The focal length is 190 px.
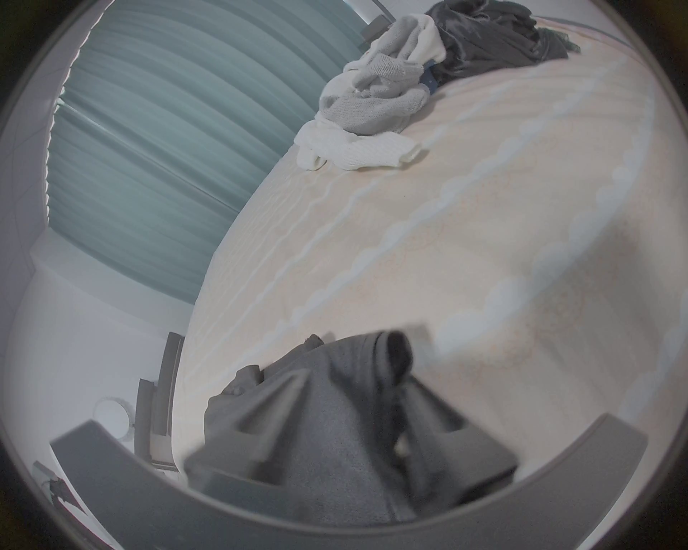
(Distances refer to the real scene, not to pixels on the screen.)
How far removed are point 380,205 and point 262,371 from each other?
7.51 inches

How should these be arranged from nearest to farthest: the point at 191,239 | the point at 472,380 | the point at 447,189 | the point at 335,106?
the point at 472,380 < the point at 447,189 < the point at 335,106 < the point at 191,239

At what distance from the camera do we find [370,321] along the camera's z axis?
0.381ft

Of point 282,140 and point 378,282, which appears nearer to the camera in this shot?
point 378,282

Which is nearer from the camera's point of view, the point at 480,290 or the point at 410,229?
the point at 480,290

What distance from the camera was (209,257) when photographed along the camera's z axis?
5.469 ft

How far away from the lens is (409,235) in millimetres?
122

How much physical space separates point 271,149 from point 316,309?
145.5cm

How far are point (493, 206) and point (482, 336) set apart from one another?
0.074m

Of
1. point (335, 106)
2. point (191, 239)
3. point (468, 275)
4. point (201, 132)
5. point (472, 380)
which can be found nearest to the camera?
point (472, 380)

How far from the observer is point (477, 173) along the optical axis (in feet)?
0.329

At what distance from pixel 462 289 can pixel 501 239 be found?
35 millimetres

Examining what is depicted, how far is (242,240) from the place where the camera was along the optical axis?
547mm

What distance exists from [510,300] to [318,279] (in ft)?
0.479

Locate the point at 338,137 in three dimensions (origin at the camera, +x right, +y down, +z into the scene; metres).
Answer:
(-0.007, -0.168, 0.194)

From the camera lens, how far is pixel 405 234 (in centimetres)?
12.4

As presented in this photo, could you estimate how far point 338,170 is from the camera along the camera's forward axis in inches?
9.82

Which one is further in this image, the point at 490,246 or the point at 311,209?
the point at 311,209

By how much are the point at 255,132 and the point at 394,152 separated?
1417mm

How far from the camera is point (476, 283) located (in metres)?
0.081

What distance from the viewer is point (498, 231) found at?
0.081 metres

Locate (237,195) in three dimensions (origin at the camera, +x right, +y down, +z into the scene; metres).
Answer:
(-0.869, -0.652, 1.321)

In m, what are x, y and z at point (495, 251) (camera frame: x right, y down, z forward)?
(0.078, -0.012, 0.079)
